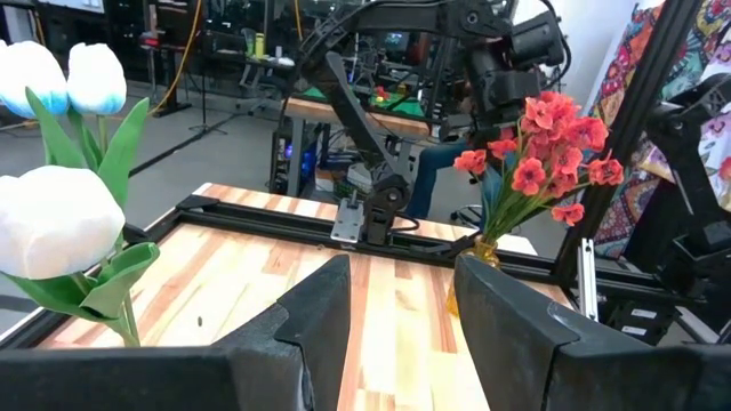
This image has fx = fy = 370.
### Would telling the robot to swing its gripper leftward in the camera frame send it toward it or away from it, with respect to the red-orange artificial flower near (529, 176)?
away from it

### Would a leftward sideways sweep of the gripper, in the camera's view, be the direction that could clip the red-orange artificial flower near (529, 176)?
no

